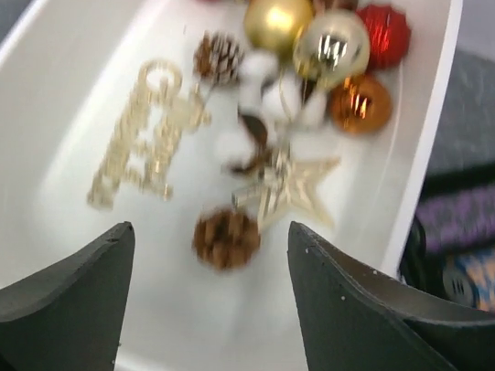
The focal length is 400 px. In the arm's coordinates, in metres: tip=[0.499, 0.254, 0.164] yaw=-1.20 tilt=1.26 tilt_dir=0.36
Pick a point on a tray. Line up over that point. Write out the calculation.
Tray: at (211, 349)
Where the gripper would land: (208, 284)
Error right in the image ≈ 0.002 m
Error up in the image ≈ -0.044 m
Image right, in the arm's axes = (cos(yaw), sin(yaw)) = (cos(-1.20), sin(-1.20)) = (0.362, -0.932)
Image up, in the arm's axes = (-sin(yaw), cos(yaw)) = (0.932, 0.362)
Move = error right · image right + error up · image up = 0.002 · (0.362, -0.932) + (-0.044) · (0.932, 0.362) = (-0.040, -0.018) m
New position = tip + move = (0.499, 0.254) + (-0.040, -0.018) = (0.459, 0.236) m
Length of the move = √((-0.040)² + (-0.018)²) = 0.044 m
Lined up before the move (within 0.02 m)? 0.044 ≥ 0.02, so no
